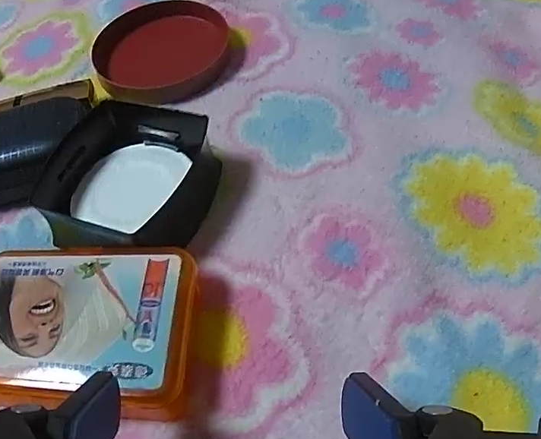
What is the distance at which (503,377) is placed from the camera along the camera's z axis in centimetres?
17.6

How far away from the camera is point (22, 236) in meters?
0.234

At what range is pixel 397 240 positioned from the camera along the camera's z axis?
0.691 ft

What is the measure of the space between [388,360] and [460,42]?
18.6cm

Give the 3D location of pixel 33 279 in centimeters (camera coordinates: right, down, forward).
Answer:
(-8.6, 2.1, 19.3)

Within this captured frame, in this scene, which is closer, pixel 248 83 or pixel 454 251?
pixel 454 251

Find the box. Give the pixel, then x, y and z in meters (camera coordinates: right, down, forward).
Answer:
(136, 184), at (-0.056, -0.015, 0.234)

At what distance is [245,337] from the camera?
195 mm

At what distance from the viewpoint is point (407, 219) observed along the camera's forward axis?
216 millimetres

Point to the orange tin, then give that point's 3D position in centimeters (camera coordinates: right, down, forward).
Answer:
[80, 327], at (-6.3, 3.6, 17.9)

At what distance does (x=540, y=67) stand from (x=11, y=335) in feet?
0.938

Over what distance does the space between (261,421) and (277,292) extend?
0.049 meters

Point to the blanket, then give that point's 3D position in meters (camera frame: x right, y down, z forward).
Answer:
[470,215], at (0.080, -0.002, 0.216)

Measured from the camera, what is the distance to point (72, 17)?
33.2 cm

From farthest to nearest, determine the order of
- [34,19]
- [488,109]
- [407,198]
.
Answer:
[34,19], [488,109], [407,198]

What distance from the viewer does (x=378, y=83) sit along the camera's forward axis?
269 mm

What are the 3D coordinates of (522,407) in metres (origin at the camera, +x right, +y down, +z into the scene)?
(0.085, 0.061, 0.169)

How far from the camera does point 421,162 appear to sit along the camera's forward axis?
235 millimetres

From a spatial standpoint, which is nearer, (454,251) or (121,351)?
(121,351)
